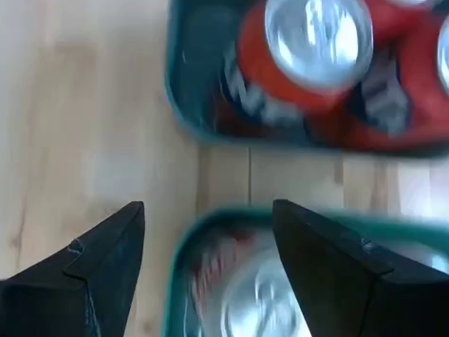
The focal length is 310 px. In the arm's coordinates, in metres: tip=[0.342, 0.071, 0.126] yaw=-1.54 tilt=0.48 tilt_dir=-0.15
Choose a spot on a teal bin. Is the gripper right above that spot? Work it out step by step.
Teal bin: at (189, 247)
Spot straight below the gripper: (185, 208)
Error right in the picture ≈ -0.004 m
Error up in the picture ≈ -0.020 m
Picture right, in the arm's axes = (cos(yaw), sin(yaw)) = (cos(-1.54), sin(-1.54)) = (0.031, -1.000)
Picture up, in the arm's axes = (-sin(yaw), cos(yaw)) = (1.000, 0.031)
Move = error right · picture right + error up · picture up = -0.004 · (0.031, -1.000) + (-0.020) · (1.000, 0.031) = (-0.020, 0.003) m
Target = tip + move = (0.342, 0.071) + (-0.020, 0.003) = (0.322, 0.074) m
Distance to move = √((-0.020)² + 0.003²) = 0.02022 m
Lined up (within 0.02 m)? 0.02022 ≥ 0.02, so no
